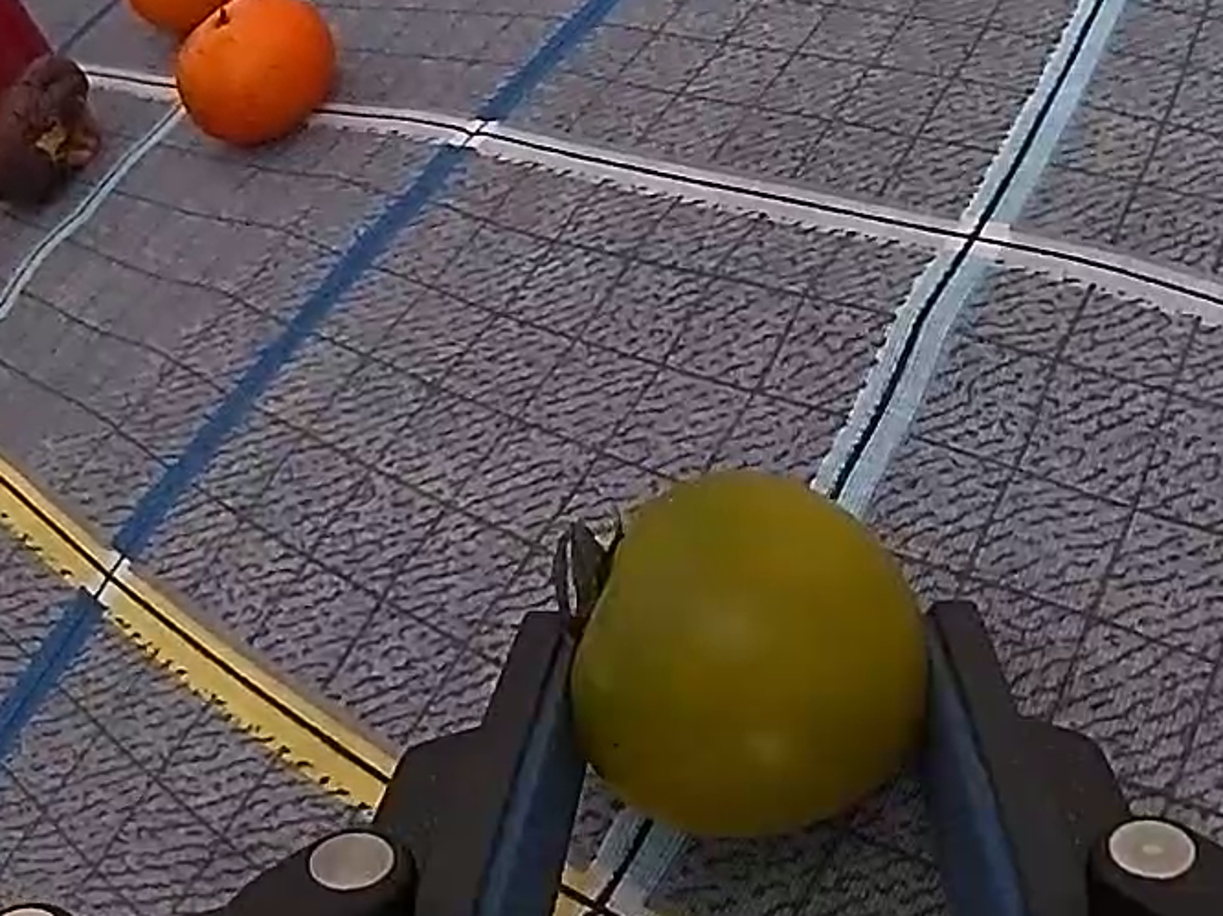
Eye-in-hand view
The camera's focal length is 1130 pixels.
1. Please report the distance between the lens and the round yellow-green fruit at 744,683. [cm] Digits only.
9.7
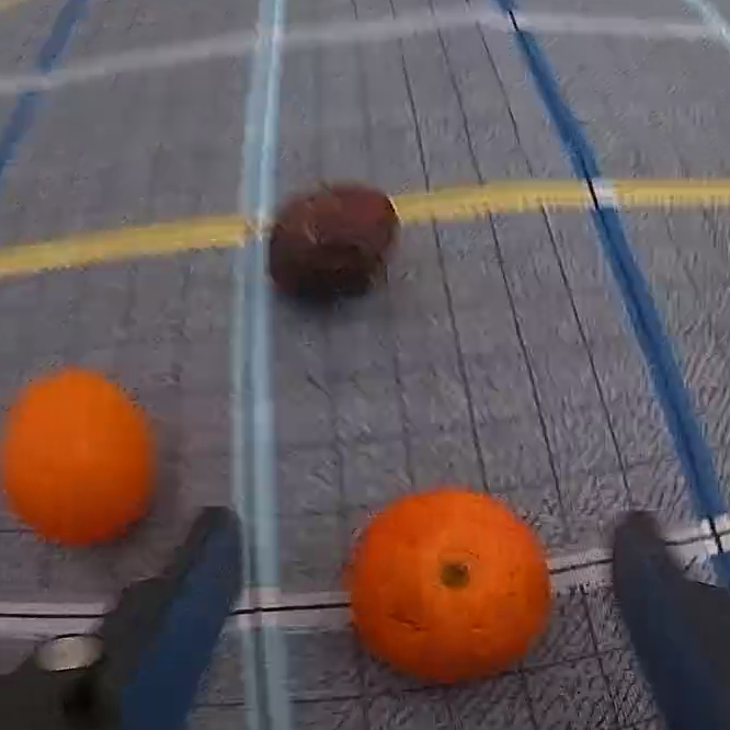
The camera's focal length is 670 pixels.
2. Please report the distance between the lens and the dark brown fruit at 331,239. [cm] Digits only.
15.8
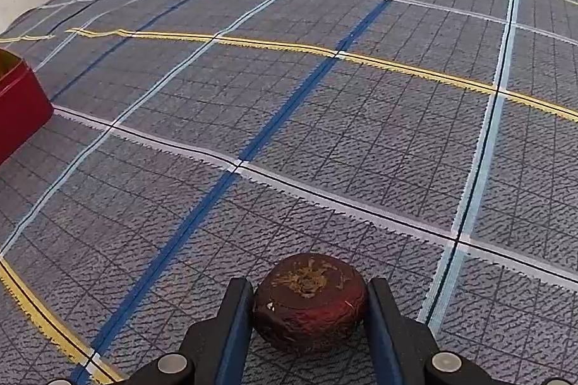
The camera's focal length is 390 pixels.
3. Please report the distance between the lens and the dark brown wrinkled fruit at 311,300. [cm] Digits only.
10.2
